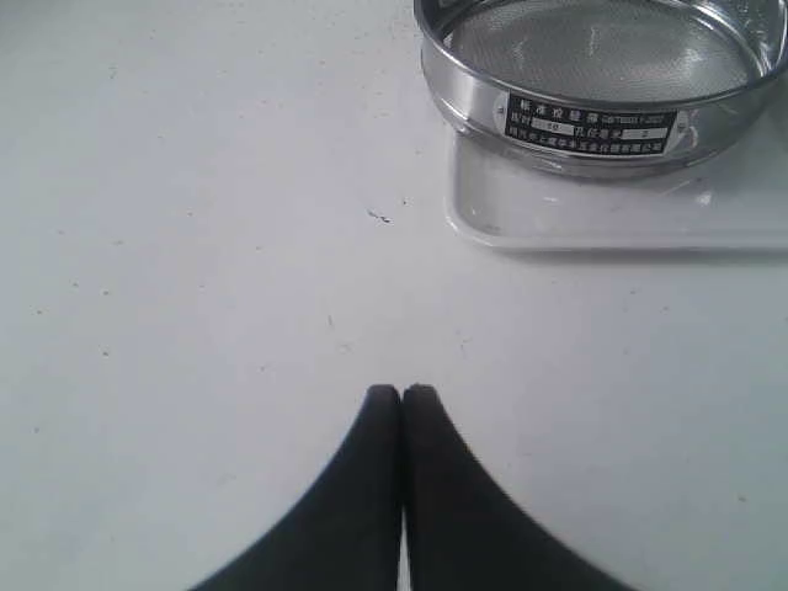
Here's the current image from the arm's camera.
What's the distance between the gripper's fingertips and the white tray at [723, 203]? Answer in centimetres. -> 25.1
